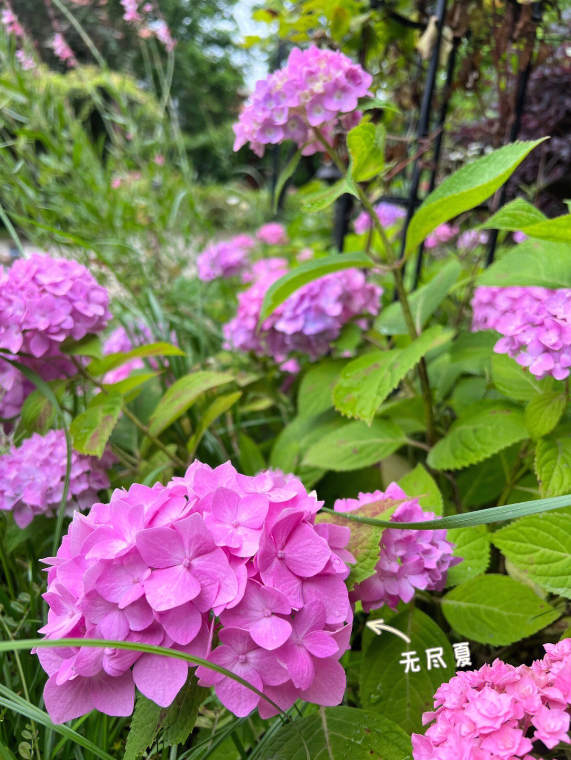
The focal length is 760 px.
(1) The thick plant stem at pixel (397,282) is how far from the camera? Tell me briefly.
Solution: The thick plant stem at pixel (397,282) sits about 636 mm away.
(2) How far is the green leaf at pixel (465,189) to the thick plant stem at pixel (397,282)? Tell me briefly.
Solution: ~122 mm
